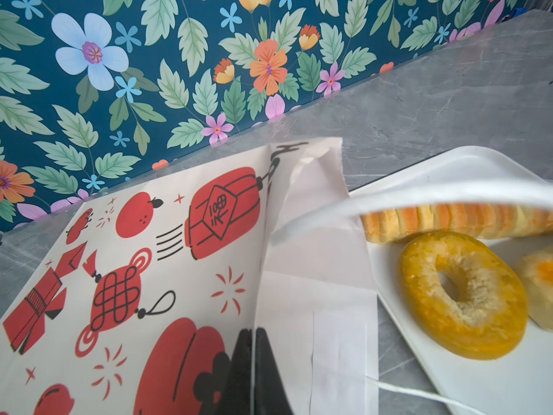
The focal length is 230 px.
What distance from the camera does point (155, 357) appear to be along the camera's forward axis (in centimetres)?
12.3

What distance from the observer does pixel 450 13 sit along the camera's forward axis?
19.38 inches

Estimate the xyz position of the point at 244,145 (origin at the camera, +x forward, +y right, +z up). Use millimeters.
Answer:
(412, -60, 104)

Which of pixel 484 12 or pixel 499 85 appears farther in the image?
pixel 484 12

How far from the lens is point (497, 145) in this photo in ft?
1.092

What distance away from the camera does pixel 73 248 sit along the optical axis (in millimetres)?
208

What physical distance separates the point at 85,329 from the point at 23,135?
356 millimetres

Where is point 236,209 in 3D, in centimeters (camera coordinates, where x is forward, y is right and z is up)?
(15.0, -2.7, -0.1)

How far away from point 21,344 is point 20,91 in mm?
320

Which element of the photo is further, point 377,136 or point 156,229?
point 377,136

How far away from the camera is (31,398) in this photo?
0.466ft

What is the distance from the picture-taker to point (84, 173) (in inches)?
15.47

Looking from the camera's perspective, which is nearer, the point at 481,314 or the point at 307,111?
the point at 481,314

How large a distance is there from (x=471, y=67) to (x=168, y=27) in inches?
20.03

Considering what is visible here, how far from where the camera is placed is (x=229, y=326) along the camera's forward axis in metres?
0.116

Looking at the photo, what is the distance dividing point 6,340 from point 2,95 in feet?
1.016

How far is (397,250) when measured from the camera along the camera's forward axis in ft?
0.866

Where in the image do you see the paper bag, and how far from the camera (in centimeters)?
(151,287), 14.9 centimeters
